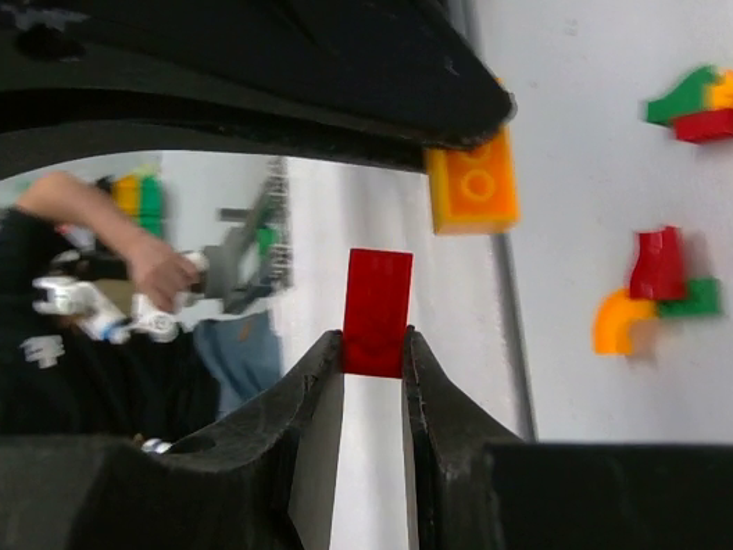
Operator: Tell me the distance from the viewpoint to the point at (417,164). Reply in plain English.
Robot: The camera is 4.7 in from the point at (417,164).
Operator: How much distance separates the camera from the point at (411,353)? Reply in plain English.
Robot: 4.8 in, roughly.
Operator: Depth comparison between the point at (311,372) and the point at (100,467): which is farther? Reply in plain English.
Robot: I think the point at (311,372).
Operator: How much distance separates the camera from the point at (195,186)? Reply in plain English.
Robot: About 91.5 in from the camera.
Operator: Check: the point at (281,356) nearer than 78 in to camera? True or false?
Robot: True
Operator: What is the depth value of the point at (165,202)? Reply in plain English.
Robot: Looks like 90.3 in.
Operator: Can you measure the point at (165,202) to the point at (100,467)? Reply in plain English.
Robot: I'd say 95.4 in.
